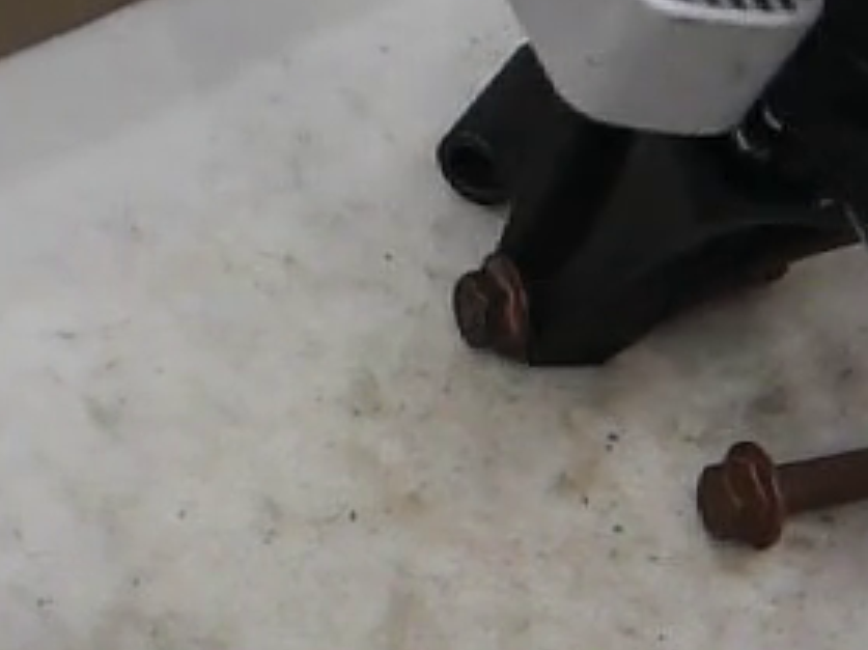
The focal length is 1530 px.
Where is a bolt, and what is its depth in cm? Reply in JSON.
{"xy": [496, 312], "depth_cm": 29.0}
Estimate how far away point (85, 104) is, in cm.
31.5
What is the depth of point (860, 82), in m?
0.229
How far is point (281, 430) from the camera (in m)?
0.284
